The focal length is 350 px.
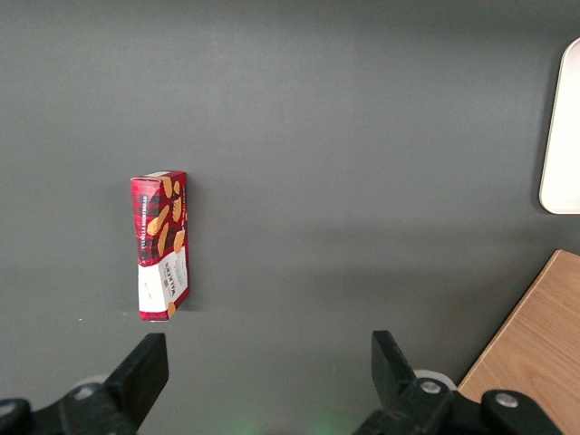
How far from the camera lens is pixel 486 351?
595 millimetres

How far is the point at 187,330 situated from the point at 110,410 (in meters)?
0.538

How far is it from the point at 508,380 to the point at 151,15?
2.482 feet

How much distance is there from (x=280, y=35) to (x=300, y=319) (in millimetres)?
438

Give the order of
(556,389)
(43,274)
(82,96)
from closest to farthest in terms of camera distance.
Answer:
1. (556,389)
2. (82,96)
3. (43,274)

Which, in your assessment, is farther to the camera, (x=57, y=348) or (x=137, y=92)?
(x=57, y=348)

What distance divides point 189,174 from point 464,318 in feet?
1.684

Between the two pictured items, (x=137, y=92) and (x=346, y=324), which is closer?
(x=137, y=92)

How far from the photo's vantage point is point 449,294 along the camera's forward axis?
0.588m

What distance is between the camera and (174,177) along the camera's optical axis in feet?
1.611

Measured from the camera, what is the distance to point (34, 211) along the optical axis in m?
0.538

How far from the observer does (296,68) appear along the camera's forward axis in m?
0.500

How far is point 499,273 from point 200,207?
0.498 meters

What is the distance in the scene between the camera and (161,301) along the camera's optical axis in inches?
18.76

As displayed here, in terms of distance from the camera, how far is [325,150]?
0.528 metres

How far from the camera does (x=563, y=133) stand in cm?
52.6

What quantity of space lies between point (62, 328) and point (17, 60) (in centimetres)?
41.6

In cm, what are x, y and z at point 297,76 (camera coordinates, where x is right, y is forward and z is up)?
(0.7, 50.2, 20.9)

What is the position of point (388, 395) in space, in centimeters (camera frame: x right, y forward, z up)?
(3.2, 11.5, -5.7)

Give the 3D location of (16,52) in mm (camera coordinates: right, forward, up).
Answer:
(-384, 489, 237)

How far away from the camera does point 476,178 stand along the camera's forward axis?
21.38 inches

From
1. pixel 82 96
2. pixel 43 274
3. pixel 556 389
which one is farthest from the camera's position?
pixel 43 274
